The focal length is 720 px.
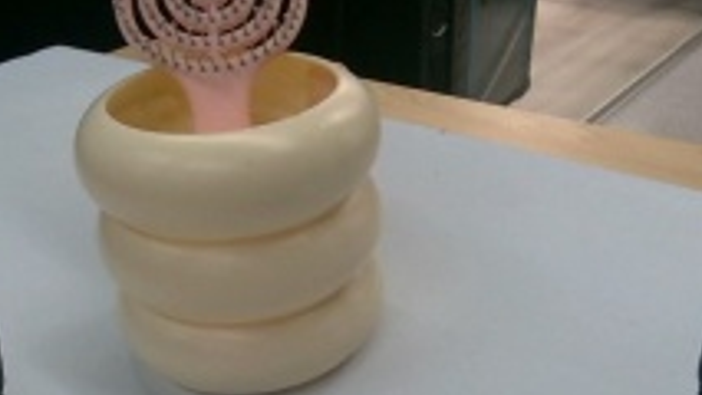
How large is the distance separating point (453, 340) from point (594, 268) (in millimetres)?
80

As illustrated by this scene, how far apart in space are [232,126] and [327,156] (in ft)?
0.190

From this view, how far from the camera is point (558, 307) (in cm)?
29.0

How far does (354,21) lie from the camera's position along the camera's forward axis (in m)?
1.600

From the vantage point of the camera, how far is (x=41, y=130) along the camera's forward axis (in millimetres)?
483

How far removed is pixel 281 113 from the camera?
291mm

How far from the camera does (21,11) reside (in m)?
0.927

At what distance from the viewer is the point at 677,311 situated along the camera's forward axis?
0.938ft

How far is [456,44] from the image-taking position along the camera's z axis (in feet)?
5.593

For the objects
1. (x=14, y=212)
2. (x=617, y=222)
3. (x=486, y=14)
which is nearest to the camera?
(x=617, y=222)

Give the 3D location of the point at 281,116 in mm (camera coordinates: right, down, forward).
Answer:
(-28, -32, 291)

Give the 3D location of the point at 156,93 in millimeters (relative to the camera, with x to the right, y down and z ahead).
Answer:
(-73, -39, 269)

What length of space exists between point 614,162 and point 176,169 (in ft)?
1.044

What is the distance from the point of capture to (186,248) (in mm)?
220

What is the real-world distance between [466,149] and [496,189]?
0.167 ft

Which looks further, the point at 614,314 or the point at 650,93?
the point at 650,93

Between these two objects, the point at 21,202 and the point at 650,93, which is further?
the point at 650,93

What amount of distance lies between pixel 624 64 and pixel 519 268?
2.519 meters

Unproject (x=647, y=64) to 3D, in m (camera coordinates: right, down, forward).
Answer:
(1.023, -0.456, 2.612)

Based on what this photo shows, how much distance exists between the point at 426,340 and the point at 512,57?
197.7 centimetres

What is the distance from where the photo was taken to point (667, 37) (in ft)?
9.411

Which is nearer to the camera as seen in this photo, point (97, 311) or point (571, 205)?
point (97, 311)

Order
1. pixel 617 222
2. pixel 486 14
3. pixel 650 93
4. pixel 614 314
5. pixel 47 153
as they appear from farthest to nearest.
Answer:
pixel 650 93 → pixel 486 14 → pixel 47 153 → pixel 617 222 → pixel 614 314
